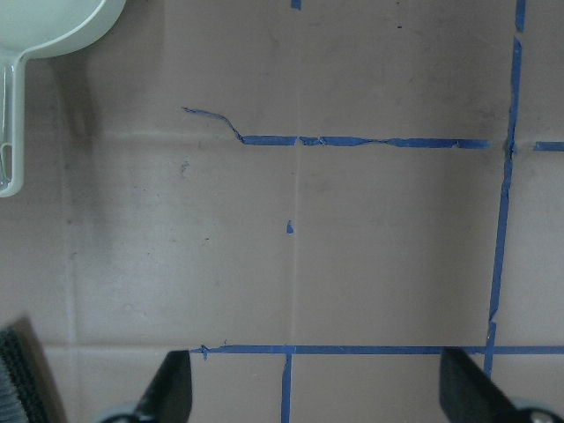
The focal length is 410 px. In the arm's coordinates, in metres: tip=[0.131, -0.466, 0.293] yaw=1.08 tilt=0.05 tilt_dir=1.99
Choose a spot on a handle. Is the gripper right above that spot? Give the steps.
Handle: at (12, 66)
Where the gripper would land: (288, 243)
Error right in the image ≈ -0.246 m
Error up in the image ≈ 0.177 m
Image right, in the arm's axes = (cos(yaw), sin(yaw)) = (cos(1.08), sin(1.08)) = (0.471, 0.882)
Image up, in the arm's axes = (-sin(yaw), cos(yaw)) = (-0.882, 0.471)
Move = error right · image right + error up · image up = -0.246 · (0.471, 0.882) + 0.177 · (-0.882, 0.471) = (-0.272, -0.134) m
New position = tip + move = (0.131, -0.466) + (-0.272, -0.134) = (-0.141, -0.600) m
Length of the move = √((-0.272)² + (-0.134)²) = 0.303 m
Lined up (within 0.02 m)? 0.303 ≥ 0.02, so no
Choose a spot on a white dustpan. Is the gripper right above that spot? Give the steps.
White dustpan: at (44, 28)
Where the gripper would land: (288, 243)
Error right in the image ≈ -0.248 m
Error up in the image ≈ 0.233 m
Image right, in the arm's axes = (cos(yaw), sin(yaw)) = (cos(1.08), sin(1.08)) = (0.471, 0.882)
Image up, in the arm's axes = (-sin(yaw), cos(yaw)) = (-0.882, 0.471)
Move = error right · image right + error up · image up = -0.248 · (0.471, 0.882) + 0.233 · (-0.882, 0.471) = (-0.322, -0.109) m
New position = tip + move = (0.131, -0.466) + (-0.322, -0.109) = (-0.191, -0.575) m
Length of the move = √((-0.322)² + (-0.109)²) = 0.340 m
Lined up (within 0.02 m)? 0.340 ≥ 0.02, so no
